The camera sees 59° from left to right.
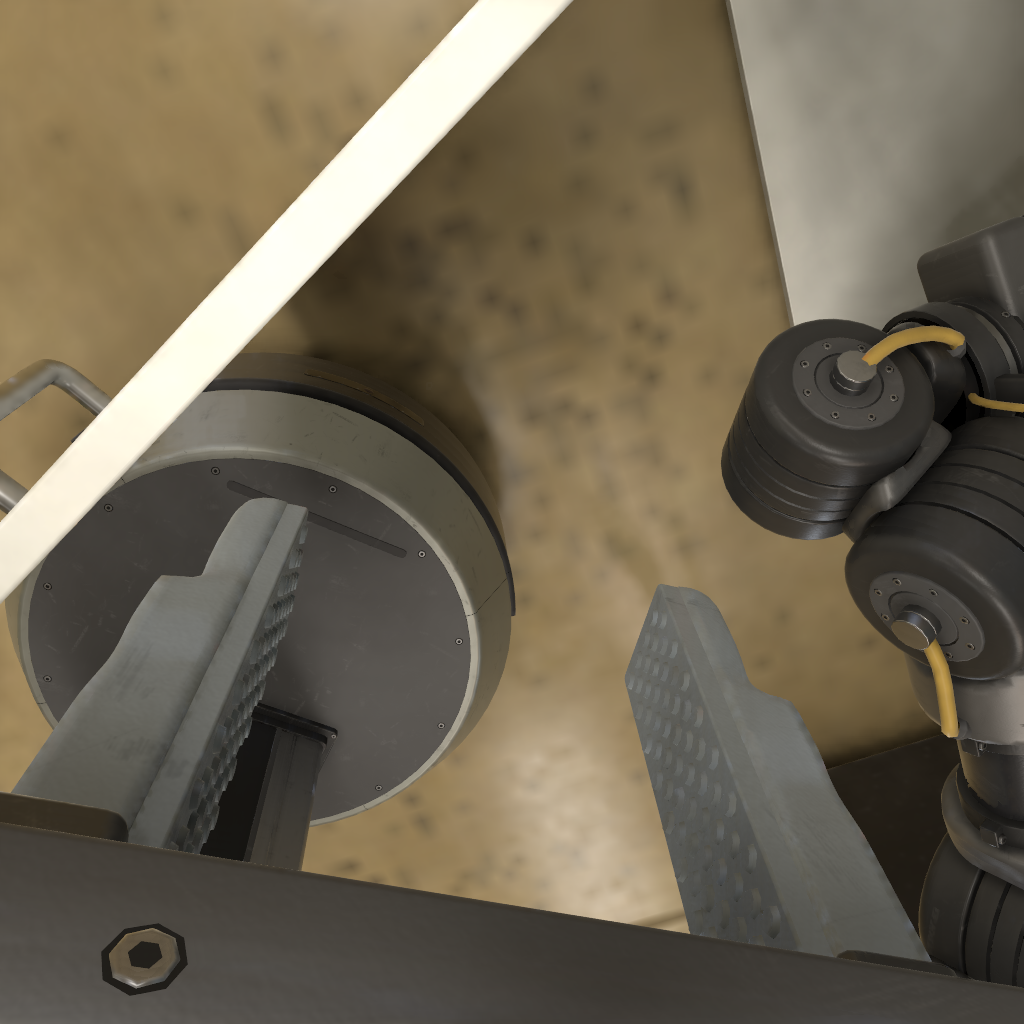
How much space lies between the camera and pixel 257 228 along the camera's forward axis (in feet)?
3.362

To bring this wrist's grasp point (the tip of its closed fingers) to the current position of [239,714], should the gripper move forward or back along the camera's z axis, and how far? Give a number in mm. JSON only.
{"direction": "back", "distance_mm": 47}

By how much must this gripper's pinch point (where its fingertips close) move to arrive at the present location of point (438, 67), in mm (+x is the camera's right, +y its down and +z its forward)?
(-13, -132, 89)

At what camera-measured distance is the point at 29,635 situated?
0.931 m

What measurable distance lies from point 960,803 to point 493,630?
0.616 m

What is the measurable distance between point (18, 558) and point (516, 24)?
0.723ft

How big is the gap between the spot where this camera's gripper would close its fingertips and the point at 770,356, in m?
0.249

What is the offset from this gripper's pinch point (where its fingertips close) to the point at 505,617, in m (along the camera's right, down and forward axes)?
(-0.001, 0.105, 0.874)

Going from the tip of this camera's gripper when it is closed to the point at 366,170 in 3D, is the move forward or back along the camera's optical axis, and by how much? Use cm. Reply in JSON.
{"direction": "forward", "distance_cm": 9.8}

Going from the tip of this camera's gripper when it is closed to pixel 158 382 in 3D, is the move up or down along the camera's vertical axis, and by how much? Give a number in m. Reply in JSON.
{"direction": "up", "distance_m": 0.053}

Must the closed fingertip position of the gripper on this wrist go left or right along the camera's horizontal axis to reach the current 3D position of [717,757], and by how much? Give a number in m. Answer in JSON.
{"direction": "right", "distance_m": 0.032}

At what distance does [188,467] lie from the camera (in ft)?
2.850

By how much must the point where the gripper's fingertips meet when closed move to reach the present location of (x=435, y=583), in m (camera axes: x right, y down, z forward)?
(-0.073, 0.060, 0.789)

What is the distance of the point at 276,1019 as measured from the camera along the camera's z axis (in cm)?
5.2

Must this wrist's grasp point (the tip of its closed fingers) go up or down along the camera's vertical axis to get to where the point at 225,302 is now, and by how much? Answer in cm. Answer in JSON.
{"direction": "up", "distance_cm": 7.5}

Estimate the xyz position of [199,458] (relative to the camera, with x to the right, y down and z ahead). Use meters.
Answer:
(-0.299, -0.051, 0.867)

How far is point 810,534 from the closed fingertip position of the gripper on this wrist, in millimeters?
278

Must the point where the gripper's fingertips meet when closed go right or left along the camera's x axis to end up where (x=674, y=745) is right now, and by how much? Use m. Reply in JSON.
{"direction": "right", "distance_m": 0.029}

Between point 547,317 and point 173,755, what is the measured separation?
103.9cm

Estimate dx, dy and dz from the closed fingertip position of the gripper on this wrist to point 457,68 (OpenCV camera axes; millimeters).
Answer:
(-8, -132, 90)
